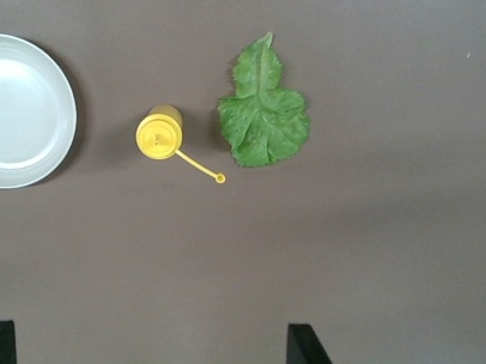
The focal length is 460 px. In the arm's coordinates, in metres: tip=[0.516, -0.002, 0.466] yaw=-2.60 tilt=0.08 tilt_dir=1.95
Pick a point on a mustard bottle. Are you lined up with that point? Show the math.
Mustard bottle: at (159, 133)
Going straight down, the gripper lands at: (178, 143)
Offset right in the image ≈ -0.016 m
Offset up in the image ≈ 0.032 m
Image right, in the arm's axes = (cos(yaw), sin(yaw)) = (cos(-2.60), sin(-2.60)) = (-0.857, -0.516)
Image up, in the arm's axes = (-sin(yaw), cos(yaw)) = (0.516, -0.857)
Move = offset right · image right + offset up · image up = -0.016 · (-0.857, -0.516) + 0.032 · (0.516, -0.857) = (0.030, -0.019) m
Goal = tip + move = (0.516, -0.002) + (0.030, -0.019) = (0.546, -0.021) m
Length of the move = √(0.030² + (-0.019)²) = 0.036 m
Lined up (within 0.02 m)? 0.036 ≥ 0.02, so no
